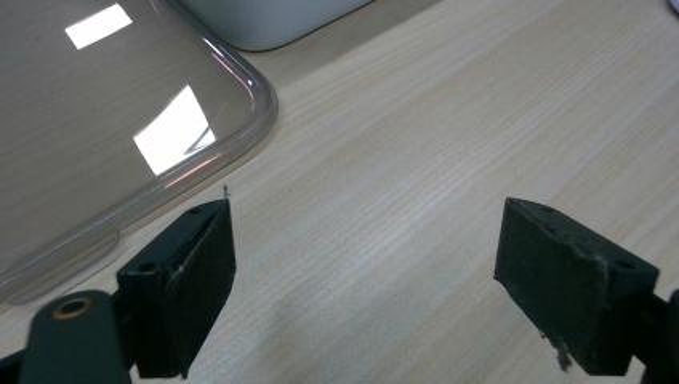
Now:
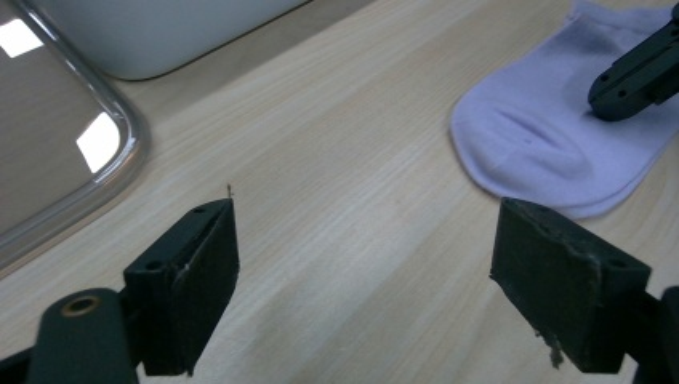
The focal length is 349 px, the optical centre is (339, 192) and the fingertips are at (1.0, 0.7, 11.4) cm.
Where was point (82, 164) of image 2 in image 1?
[223, 118]
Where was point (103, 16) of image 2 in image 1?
out of view
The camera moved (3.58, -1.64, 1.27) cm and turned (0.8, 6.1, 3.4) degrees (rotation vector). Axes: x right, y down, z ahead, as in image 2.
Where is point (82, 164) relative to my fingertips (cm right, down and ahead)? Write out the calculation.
Same point in image 1: (223, 118)
Lens distortion: small
With the camera's turn undone = (223, 118) rotated by (-0.8, -6.1, -3.4) degrees = (176, 128)
Shift in x = 176 - 82 = 94 px
Pixels from centre = 176 - 339 = -163 px
Depth = (focal length × move right - pixels from centre × move ahead) / shift = (349 × 3.58 - (-163) × 1.27) / 94 = (1249.42 - (-207.01)) / 94 = 1456.43 / 94 = 15.5 cm
Right of the camera ≈ -11.6 cm
Down from the camera ≈ -1.3 cm
Offset = (right, down, depth) - fingertips = (-11.6, -1.3, 15.5) - (1.0, 0.7, 11.4) = (-12.6, -2.0, 4.1) cm
Between the fingers? no
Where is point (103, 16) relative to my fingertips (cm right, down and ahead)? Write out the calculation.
Same point in image 1: out of view, so can't triangulate
Depth by eye ≈ 15.9 cm
Right of the camera ≈ -10.9 cm
Down from the camera ≈ -8.1 cm
Offset = (right, down, depth) - fingertips = (-10.9, -8.1, 15.9) - (1.0, 0.7, 11.4) = (-11.9, -8.8, 4.5) cm
Between the fingers? no
